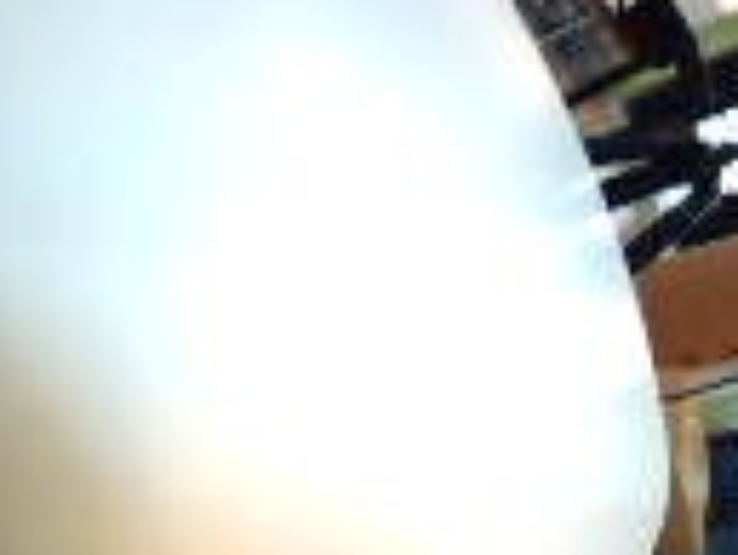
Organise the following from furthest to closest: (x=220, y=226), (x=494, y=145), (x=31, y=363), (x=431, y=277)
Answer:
(x=494, y=145)
(x=431, y=277)
(x=220, y=226)
(x=31, y=363)

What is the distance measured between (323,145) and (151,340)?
7.2cm

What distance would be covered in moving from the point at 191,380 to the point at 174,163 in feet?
0.153

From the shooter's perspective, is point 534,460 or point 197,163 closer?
point 197,163

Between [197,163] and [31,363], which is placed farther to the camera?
[197,163]

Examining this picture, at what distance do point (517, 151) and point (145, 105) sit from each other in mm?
165

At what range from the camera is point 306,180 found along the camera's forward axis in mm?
110

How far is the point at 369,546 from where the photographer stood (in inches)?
3.23

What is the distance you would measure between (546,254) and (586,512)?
0.108 meters

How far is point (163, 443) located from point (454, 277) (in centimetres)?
9.7

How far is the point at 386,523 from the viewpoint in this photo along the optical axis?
8.7 cm

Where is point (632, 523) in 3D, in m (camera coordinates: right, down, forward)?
(0.141, 0.116, 0.179)

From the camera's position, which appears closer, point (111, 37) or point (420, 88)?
point (111, 37)

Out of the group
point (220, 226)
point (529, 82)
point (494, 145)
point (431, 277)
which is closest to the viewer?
point (220, 226)

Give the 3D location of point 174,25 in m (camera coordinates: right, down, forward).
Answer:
(-0.048, -0.070, 0.103)

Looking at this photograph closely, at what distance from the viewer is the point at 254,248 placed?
0.305ft

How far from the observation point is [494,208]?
0.167 m

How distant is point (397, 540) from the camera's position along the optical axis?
3.43 inches

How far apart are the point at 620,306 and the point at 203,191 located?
24.5 cm

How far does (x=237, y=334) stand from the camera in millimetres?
83

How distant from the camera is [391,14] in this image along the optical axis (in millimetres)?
179

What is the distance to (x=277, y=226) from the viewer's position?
0.099 meters

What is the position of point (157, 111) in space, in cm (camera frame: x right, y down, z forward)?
(-4.5, -3.9, 9.0)
